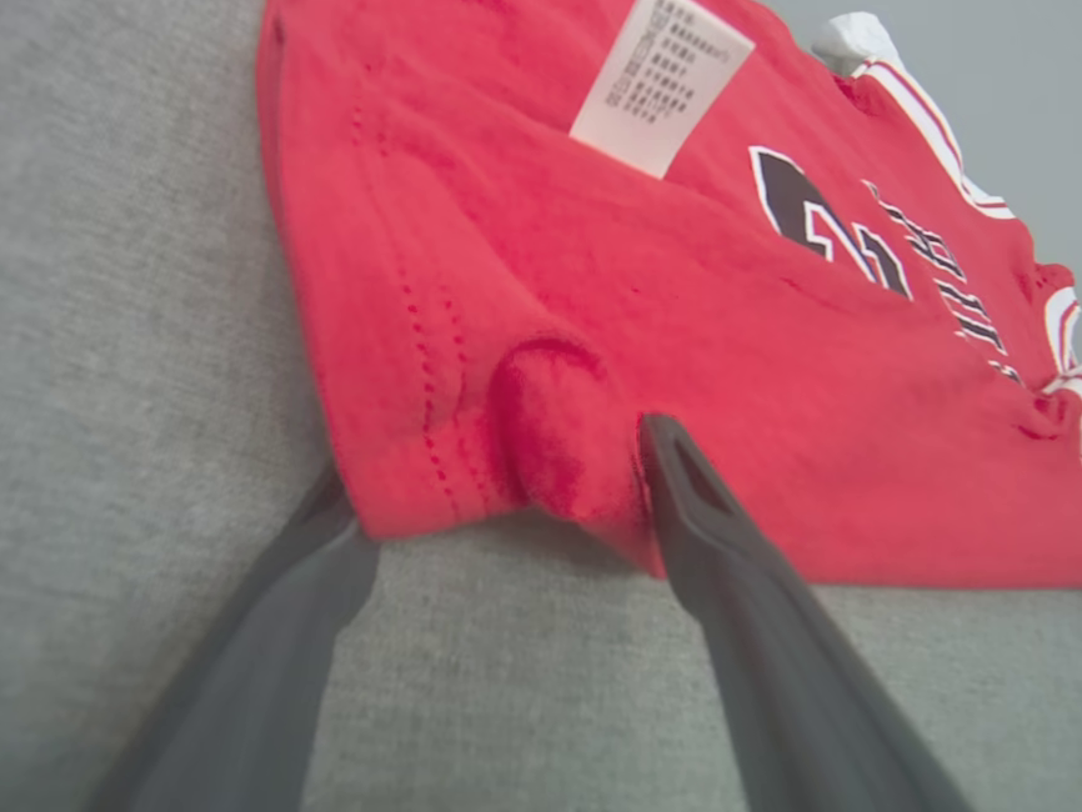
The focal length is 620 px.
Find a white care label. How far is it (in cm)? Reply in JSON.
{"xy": [659, 76], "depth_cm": 11.5}
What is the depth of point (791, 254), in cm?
15.1
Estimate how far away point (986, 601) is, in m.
0.172
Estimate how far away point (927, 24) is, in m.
0.613
